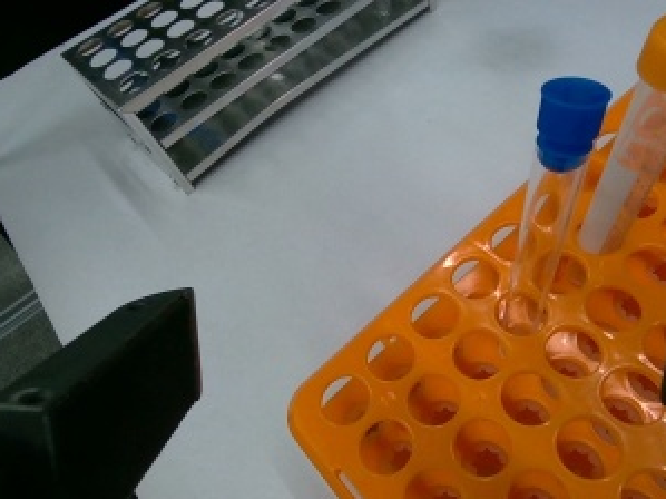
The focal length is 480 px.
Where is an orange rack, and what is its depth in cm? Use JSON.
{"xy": [477, 431], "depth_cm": 15.9}
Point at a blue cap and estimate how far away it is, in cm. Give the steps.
Position in the image: (575, 96)
Opposite edges: (564, 170), (577, 79)
Span in pixels = sqrt((577 - 564)^2 + (170 - 79)^2) = 92 px
Actual span ≈ 2.2 cm
Distance from the camera = focal length * actual span / span in pixels = 480 * 2.2 / 92 = 11.5 cm
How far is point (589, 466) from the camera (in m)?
0.15
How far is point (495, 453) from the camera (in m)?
0.16
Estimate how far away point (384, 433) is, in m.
0.17
